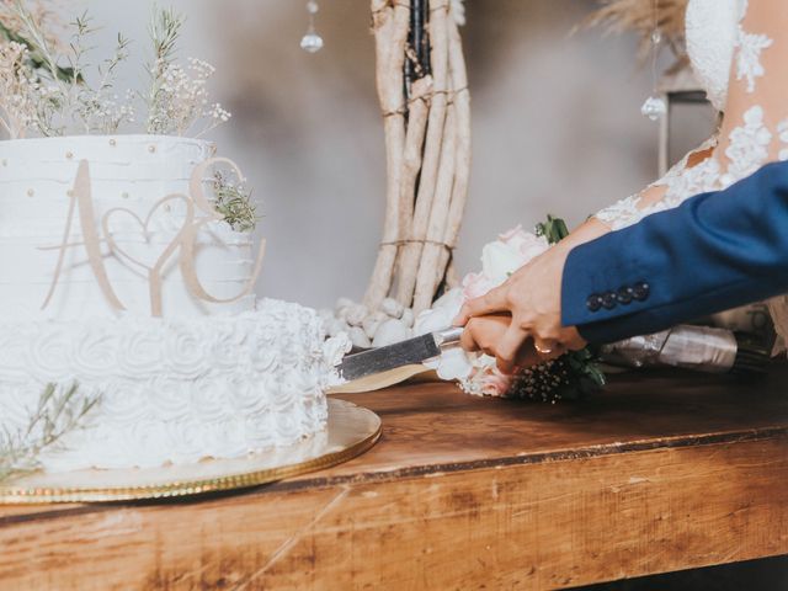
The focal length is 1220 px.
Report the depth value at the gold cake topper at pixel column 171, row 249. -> 87.3 cm
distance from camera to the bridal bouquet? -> 113.2 cm
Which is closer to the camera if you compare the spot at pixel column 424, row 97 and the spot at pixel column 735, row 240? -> the spot at pixel column 735, row 240
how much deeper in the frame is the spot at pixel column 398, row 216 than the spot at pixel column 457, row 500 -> 49.6 cm
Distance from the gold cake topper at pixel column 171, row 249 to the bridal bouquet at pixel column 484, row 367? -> 36.9 cm
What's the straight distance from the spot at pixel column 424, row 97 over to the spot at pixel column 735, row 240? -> 59.4 cm
